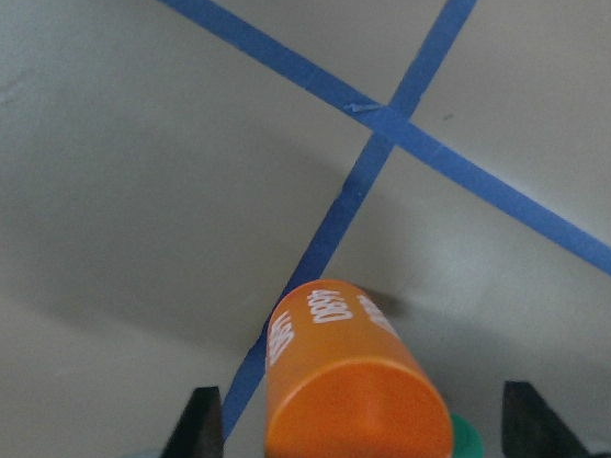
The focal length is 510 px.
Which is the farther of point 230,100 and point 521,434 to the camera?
point 230,100

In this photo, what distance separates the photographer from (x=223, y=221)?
192 millimetres

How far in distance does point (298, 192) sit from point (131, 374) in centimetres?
9.4

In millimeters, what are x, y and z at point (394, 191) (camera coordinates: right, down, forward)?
(34, -15, 195)

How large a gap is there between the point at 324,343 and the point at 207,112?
0.327 ft

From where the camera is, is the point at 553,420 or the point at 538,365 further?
the point at 538,365

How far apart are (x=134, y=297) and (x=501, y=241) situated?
144mm

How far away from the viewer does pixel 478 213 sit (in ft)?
0.652

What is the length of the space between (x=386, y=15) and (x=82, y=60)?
0.111 m

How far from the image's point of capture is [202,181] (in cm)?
19.0

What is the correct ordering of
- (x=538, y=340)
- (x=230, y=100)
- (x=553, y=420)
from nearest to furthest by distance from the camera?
(x=553, y=420) → (x=230, y=100) → (x=538, y=340)

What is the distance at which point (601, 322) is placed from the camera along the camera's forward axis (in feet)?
0.684

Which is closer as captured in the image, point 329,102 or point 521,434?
point 521,434

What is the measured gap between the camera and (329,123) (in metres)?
0.190

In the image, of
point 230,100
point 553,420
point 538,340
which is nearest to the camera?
point 553,420

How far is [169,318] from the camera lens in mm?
195

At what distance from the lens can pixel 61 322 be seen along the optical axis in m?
0.193

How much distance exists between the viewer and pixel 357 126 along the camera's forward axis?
191mm

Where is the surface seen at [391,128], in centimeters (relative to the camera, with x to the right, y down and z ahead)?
(3.3, -3.8, 19.2)

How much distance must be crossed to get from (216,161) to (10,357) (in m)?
0.106

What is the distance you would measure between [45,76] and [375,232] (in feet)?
0.435

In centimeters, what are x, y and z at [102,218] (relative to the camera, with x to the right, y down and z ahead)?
(-7.4, -0.4, 18.9)

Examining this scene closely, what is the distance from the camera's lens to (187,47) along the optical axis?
18.3 cm
